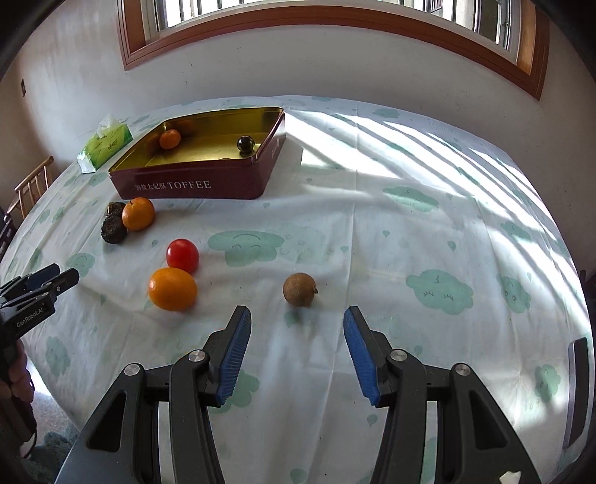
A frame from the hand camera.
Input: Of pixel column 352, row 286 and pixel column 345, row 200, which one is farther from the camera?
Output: pixel column 345, row 200
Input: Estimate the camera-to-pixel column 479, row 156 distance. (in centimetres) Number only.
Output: 34.8
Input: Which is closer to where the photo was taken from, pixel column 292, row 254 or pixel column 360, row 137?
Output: pixel column 292, row 254
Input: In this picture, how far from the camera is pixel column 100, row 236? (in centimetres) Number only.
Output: 22.3
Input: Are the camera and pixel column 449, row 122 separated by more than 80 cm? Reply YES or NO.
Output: NO
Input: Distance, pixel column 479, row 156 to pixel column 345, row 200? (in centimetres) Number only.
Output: 39.0
